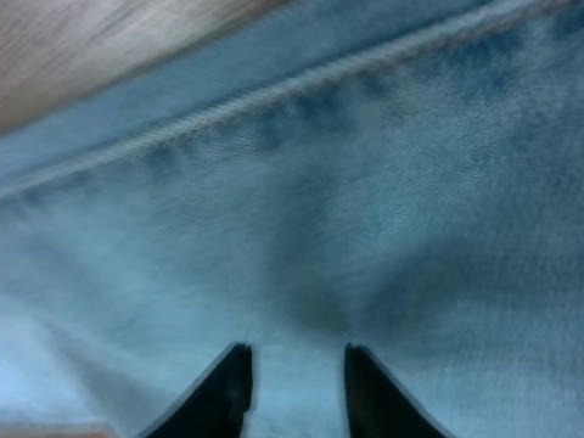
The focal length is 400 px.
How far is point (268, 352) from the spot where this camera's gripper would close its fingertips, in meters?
0.03

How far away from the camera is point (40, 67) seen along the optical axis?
0.272 ft

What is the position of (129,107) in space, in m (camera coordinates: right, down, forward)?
(-0.034, -0.023, 0.082)

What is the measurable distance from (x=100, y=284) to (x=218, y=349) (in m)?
0.05

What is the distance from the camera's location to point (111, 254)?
0.12 meters

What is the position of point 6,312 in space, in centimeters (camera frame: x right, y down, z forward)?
(-13.1, 4.3, 18.2)

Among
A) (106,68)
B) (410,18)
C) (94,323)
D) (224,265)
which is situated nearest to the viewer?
(410,18)

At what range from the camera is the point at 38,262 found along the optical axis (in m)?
0.14

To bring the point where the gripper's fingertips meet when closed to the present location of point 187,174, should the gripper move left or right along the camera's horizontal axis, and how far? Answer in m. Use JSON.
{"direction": "left", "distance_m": 0.025}

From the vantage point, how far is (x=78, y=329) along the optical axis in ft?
0.55

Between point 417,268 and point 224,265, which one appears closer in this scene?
point 417,268

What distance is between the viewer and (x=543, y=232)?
0.07 m

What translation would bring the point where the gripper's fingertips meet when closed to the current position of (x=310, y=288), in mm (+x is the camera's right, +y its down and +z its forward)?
(4, -17, 6)

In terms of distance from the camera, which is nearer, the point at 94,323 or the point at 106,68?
the point at 106,68

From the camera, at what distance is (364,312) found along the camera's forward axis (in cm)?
10.0

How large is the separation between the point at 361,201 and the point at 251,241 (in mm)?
31

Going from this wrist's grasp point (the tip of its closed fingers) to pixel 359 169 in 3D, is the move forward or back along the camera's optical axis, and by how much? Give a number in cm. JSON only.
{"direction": "back", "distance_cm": 2.1}

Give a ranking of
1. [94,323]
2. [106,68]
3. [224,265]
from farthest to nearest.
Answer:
[94,323] → [224,265] → [106,68]

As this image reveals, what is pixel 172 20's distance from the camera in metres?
0.07

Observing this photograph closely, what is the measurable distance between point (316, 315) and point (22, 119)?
0.09 metres

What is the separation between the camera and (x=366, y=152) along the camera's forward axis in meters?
0.07

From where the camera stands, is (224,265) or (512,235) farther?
(224,265)

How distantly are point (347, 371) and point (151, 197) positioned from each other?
62 millimetres

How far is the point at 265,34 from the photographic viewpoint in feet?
0.21

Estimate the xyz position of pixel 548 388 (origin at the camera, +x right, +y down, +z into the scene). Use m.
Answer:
(0.064, 0.042, 0.097)

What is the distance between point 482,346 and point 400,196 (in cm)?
4.7

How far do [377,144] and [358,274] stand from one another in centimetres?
3.5
